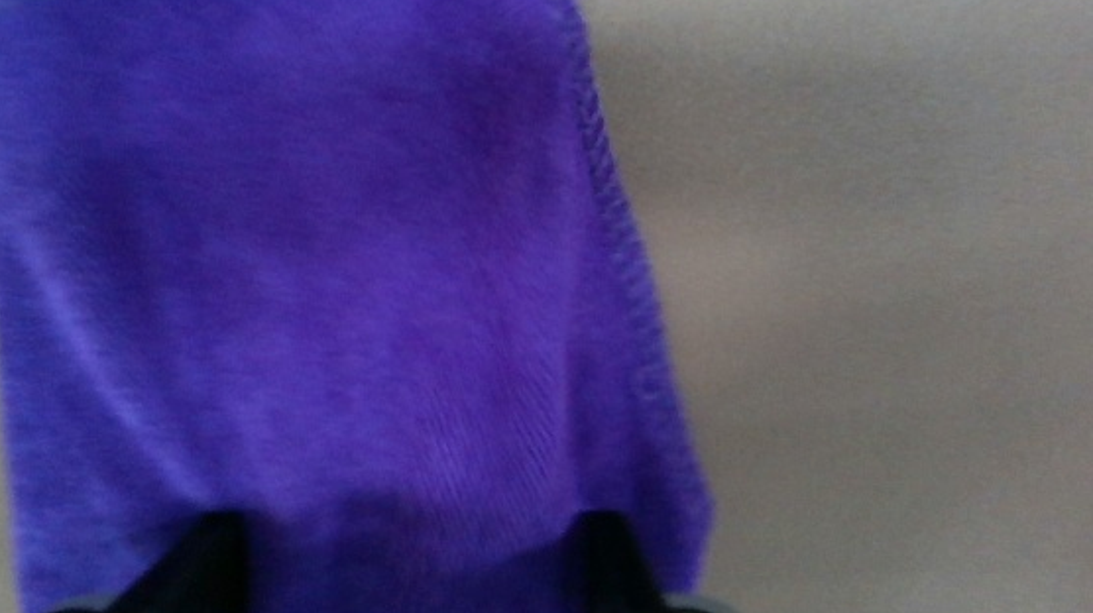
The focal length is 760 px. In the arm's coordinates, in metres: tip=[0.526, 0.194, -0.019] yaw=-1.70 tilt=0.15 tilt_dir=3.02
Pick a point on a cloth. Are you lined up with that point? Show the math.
Cloth: pixel (321, 281)
Going straight down, the gripper lands at: (418, 537)
Gap right in the picture ≈ -0.013 m
Gap up in the picture ≈ 0.064 m
Picture right, in the arm's axes = (cos(yaw), sin(yaw)) = (cos(-1.70), sin(-1.70)) = (-0.129, -0.992)
Picture up, in the arm's axes = (-sin(yaw), cos(yaw)) = (0.992, -0.129)
Move = gap right × picture right + gap up × picture up = -0.013 × (-0.129, -0.992) + 0.064 × (0.992, -0.129) = (0.065, 0.005) m
New position = tip + move = (0.526, 0.194) + (0.065, 0.005) = (0.591, 0.199) m
Distance to move = √(0.065² + 0.005²) = 0.065 m
Lined up (within 0.02 m)? 0.065 ≥ 0.02, so no
